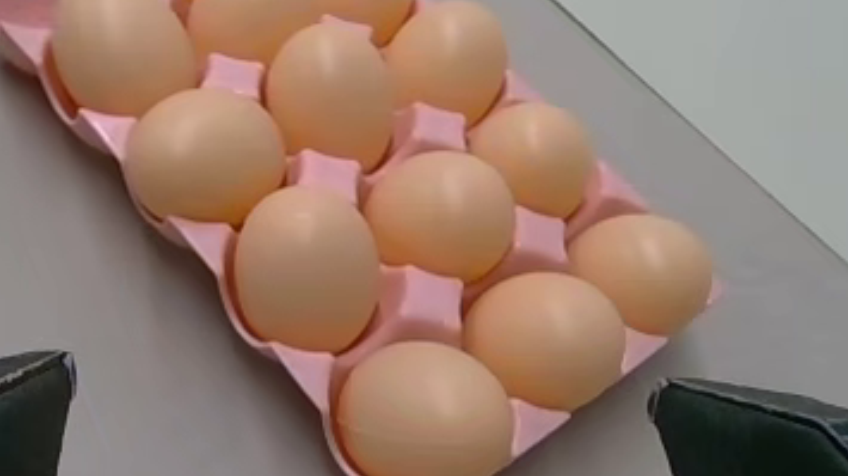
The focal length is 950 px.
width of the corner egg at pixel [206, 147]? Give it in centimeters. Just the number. 4.3
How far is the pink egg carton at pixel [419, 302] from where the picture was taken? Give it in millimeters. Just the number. 251
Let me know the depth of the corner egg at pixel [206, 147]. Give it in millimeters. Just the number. 250
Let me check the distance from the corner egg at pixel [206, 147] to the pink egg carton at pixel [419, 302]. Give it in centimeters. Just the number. 7.0
